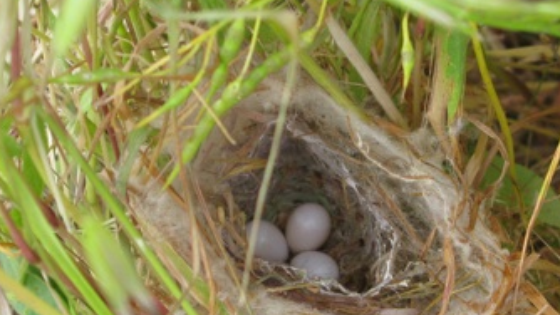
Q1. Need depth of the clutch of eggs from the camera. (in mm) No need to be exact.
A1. 448 mm

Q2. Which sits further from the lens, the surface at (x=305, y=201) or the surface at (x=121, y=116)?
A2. the surface at (x=305, y=201)

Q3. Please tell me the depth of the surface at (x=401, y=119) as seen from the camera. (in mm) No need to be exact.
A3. 370 mm

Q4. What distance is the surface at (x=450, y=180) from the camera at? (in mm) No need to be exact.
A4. 371 mm

